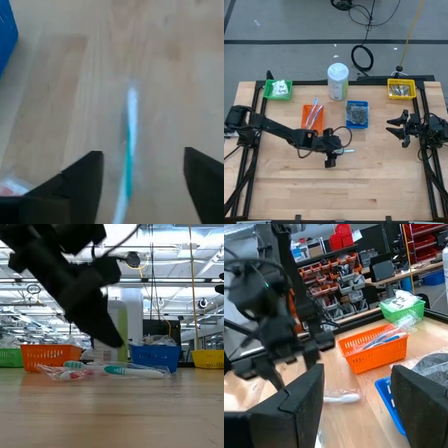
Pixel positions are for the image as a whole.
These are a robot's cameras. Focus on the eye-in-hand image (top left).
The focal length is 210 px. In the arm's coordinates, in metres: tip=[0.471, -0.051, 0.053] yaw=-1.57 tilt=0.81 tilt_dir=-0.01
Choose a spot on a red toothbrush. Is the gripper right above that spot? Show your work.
Red toothbrush: pixel (12, 186)
Spot straight below the gripper: (135, 175)
Error right in the picture: about -0.094 m
Error up in the picture: about -0.009 m
Picture right, in the arm's axes = (cos(yaw), sin(yaw)) = (cos(-1.57), sin(-1.57)) = (0.001, -1.000)
Picture up, in the arm's axes = (-sin(yaw), cos(yaw)) = (1.000, 0.001)
Move = error right * picture right + error up * picture up = -0.094 * (0.001, -1.000) + (-0.009) * (1.000, 0.001) = (-0.009, 0.094) m
Goal = tip + move = (0.471, -0.051) + (-0.009, 0.094) = (0.462, 0.043) m
Distance to move = sqrt((-0.009)^2 + 0.094^2) = 0.094 m
Lined up (within 0.02 m)? 0.094 >= 0.02, so no
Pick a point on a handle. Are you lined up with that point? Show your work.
Handle: pixel (129, 158)
Spot straight below the gripper: (135, 175)
Error right in the picture: about -0.005 m
Error up in the picture: about 0.013 m
Picture right, in the arm's axes = (cos(yaw), sin(yaw)) = (cos(-1.57), sin(-1.57)) = (0.001, -1.000)
Picture up, in the arm's axes = (-sin(yaw), cos(yaw)) = (1.000, 0.001)
Move = error right * picture right + error up * picture up = -0.005 * (0.001, -1.000) + 0.013 * (1.000, 0.001) = (0.013, 0.005) m
Goal = tip + move = (0.471, -0.051) + (0.013, 0.005) = (0.484, -0.046) m
Distance to move = sqrt(0.013^2 + 0.005^2) = 0.014 m
Lined up (within 0.02 m)? 0.014 < 0.02, so yes
